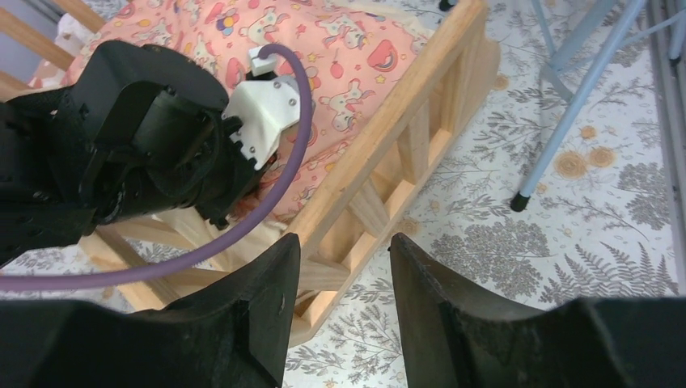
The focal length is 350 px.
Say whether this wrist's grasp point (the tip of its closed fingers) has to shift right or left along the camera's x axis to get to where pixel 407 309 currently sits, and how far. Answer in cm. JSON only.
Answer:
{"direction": "right", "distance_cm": 2.0}

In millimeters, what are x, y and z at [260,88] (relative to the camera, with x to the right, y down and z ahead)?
(-67, -85, 269)

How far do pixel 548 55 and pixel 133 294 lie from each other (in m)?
0.61

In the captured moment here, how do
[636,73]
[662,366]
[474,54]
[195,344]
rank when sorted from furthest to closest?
1. [636,73]
2. [474,54]
3. [195,344]
4. [662,366]

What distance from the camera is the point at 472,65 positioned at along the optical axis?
0.30m

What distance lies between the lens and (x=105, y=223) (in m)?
0.21

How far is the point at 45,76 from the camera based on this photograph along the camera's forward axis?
1.999 feet

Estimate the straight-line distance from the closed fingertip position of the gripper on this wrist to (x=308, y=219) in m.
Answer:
0.07

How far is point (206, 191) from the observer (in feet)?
0.92

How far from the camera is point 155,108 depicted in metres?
0.19

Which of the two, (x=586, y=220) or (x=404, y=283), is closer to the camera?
(x=404, y=283)

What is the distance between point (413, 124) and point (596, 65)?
23.4cm

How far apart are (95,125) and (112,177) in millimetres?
35

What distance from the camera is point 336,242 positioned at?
1.366 ft

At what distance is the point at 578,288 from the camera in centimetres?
43.9

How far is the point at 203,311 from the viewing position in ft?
0.23

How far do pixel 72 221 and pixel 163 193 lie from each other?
0.06 m

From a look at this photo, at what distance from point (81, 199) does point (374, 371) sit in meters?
0.40

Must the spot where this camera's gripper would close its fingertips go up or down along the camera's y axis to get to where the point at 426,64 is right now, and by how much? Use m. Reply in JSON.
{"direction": "up", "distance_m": 0.106}

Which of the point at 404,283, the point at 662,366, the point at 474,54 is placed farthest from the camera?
the point at 474,54

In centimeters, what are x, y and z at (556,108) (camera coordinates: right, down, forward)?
(30.4, -13.0, 50.3)

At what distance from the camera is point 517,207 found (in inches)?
18.51

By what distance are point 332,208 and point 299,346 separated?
0.34 meters

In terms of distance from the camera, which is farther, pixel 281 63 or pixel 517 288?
pixel 517 288

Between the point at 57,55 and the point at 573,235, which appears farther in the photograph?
the point at 57,55

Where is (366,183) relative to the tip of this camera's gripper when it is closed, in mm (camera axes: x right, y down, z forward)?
(15, -28, 95)

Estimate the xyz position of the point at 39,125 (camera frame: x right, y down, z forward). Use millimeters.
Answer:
(-171, -40, 193)
